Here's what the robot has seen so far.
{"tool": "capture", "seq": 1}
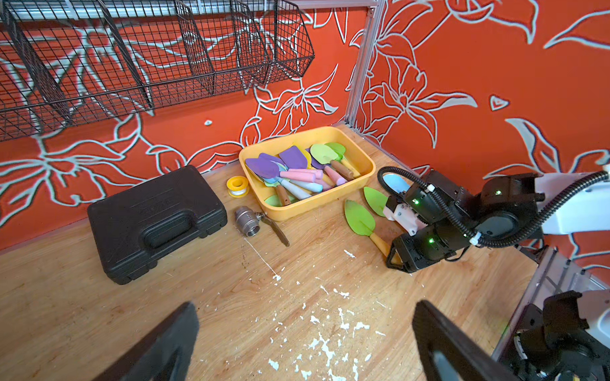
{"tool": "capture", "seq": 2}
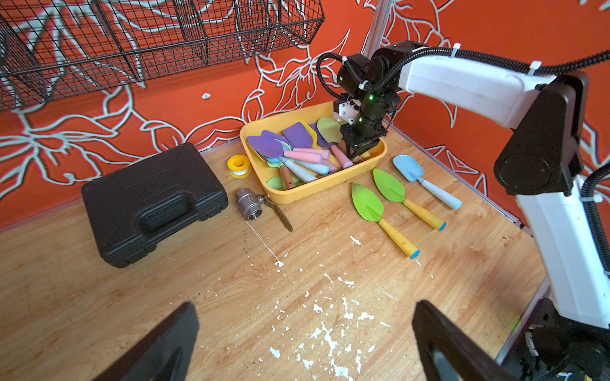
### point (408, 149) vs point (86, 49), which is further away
point (408, 149)

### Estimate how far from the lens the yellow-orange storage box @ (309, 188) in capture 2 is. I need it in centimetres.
51.5

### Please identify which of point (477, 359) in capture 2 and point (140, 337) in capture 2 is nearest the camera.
point (477, 359) in capture 2

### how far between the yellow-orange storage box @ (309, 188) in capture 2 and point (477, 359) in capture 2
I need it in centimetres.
45.6

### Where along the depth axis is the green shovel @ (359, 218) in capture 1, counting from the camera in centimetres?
59.8

